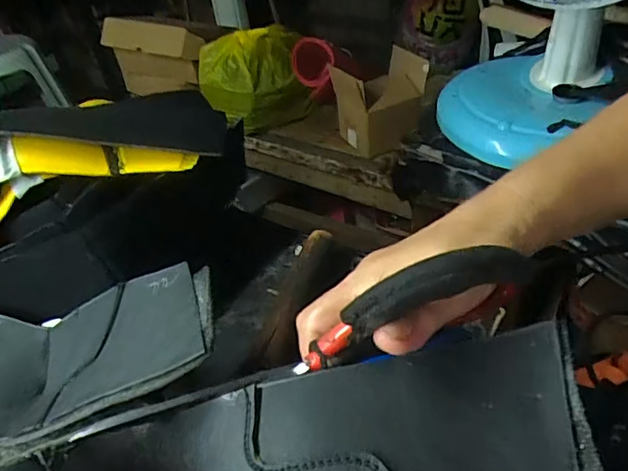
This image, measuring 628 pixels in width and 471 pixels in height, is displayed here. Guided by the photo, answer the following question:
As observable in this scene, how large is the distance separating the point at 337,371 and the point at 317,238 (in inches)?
9.20

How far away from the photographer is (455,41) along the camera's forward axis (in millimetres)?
1888

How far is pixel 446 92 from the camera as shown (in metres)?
0.761

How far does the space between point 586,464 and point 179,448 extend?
15.6 centimetres

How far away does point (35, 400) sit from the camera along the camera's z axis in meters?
0.340

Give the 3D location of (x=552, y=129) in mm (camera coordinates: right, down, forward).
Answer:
(299, -134, 632)

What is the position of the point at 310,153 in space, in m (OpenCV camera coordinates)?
(-0.009, -0.185, 1.128)

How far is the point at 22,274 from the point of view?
1.186 feet

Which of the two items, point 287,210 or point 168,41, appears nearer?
point 168,41

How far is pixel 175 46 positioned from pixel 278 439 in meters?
1.184

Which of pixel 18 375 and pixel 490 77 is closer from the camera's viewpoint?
pixel 18 375

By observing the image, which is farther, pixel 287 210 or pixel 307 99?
pixel 287 210

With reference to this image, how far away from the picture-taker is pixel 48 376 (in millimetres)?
351

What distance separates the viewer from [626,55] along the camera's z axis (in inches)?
28.39

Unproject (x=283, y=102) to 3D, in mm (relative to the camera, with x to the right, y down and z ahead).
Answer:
(-66, -293, 1108)

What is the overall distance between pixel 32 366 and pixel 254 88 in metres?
0.840

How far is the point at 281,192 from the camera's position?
132.5 cm

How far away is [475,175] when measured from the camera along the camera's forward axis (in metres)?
0.684

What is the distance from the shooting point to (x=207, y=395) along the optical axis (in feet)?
0.672

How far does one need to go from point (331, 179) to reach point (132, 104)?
27.19 inches

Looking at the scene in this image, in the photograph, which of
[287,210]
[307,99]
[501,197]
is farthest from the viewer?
[287,210]

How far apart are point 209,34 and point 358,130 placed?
459mm

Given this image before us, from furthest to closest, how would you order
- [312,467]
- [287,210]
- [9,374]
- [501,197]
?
[287,210]
[9,374]
[501,197]
[312,467]
